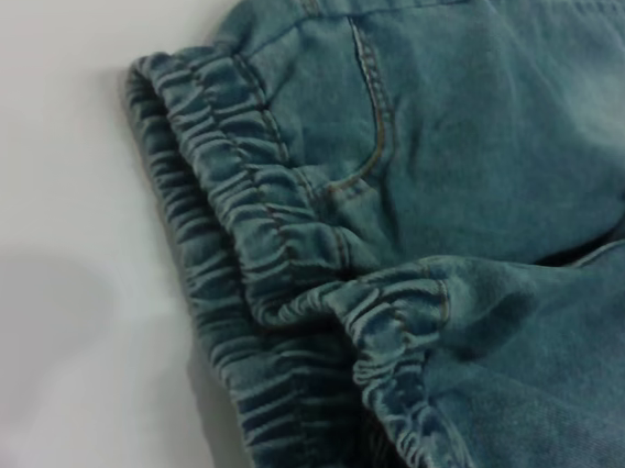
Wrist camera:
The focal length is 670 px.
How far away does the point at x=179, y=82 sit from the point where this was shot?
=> 24.2 centimeters, roughly.
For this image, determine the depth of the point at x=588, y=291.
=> 30.6 centimeters or so.
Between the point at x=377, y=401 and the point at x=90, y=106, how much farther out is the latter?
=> By about 3.4 centimeters.
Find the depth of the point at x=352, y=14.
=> 31.9 centimeters, roughly.
